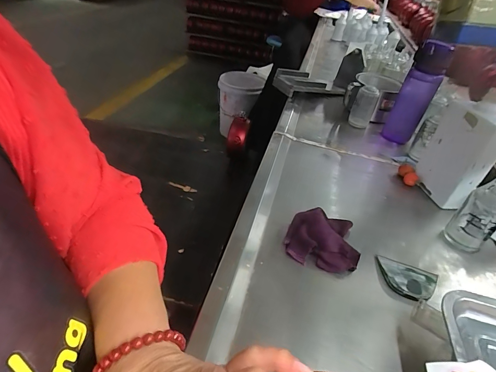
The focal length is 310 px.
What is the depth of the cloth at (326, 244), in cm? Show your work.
Edges: (286, 252), (359, 252)
Physical span ≈ 10.8 cm
Span in the image = 359 − 286 = 73 px
Distance = focal length × physical span ÷ span in the image = 310 × 10.8 ÷ 73 = 45.9 cm
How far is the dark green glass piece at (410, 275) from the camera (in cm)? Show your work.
Edges: (375, 258), (437, 279)
Physical span ≈ 9.1 cm
Span in the image = √((437 − 375)² + (279 − 258)²) = 65 px
Distance = focal length × physical span ÷ span in the image = 310 × 9.1 ÷ 65 = 43.4 cm
